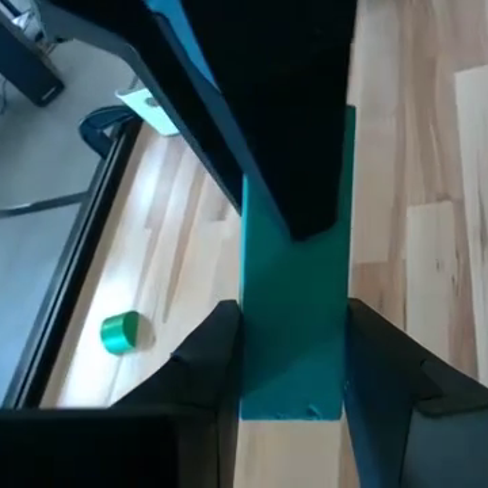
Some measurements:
Wedging a spacer between the small green round block at <118, 331> and the green bar-shaped block at <293, 271>, should it be placed just right or left of the small green round block at <118, 331> in the image? Return JSON. -> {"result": "right"}
If a photographer sorted just the green bar-shaped block at <293, 271> and the small green round block at <118, 331> into near and far layers, would the small green round block at <118, 331> go in the background or the foreground? Return JSON. -> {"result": "the background"}
If a sensor reports each object's distance from the lens in meters, which reading would be lower, the green bar-shaped block at <293, 271> or the small green round block at <118, 331>? Return JSON. -> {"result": "the green bar-shaped block"}
From the camera's view, which side of the green bar-shaped block at <293, 271> faces away from the small green round block at <118, 331>, left or right, so a sideways reach there won't hit the small green round block at <118, 331>? Return JSON. -> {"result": "right"}
